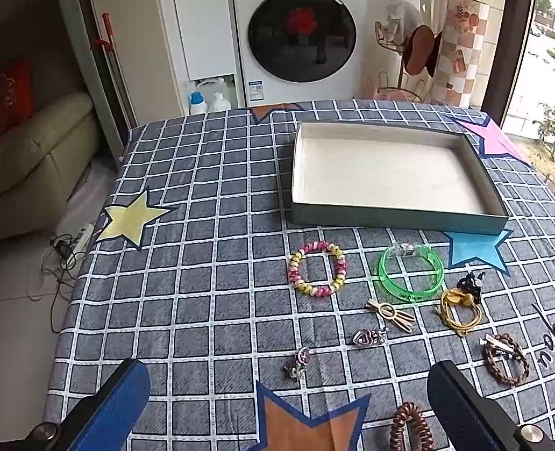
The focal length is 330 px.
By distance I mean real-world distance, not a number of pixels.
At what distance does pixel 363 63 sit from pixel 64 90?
1.42m

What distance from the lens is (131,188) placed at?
50.0cm

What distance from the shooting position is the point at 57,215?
111.1 cm

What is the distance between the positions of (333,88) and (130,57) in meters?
0.98

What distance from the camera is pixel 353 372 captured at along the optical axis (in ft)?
0.92

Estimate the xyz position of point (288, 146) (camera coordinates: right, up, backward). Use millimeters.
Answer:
(18, 132, -543)

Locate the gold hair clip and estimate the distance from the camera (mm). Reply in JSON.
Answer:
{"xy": [390, 315], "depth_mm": 316}

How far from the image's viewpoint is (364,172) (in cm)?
47.7

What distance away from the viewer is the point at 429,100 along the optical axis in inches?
48.80

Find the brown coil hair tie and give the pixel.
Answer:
(411, 435)

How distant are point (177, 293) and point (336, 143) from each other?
0.35 m

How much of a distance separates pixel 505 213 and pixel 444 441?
0.30 metres

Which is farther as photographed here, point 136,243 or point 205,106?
point 205,106

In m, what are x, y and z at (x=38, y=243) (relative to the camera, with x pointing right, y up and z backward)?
(-1.066, -0.046, -1.207)

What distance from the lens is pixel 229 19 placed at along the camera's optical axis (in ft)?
4.31

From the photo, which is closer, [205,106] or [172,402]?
[172,402]

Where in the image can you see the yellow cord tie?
(457, 310)

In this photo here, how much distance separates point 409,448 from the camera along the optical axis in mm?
224

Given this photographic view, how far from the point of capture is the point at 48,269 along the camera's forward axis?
111.0cm

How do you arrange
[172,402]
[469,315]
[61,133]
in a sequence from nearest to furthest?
1. [172,402]
2. [469,315]
3. [61,133]

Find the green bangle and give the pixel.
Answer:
(410, 272)
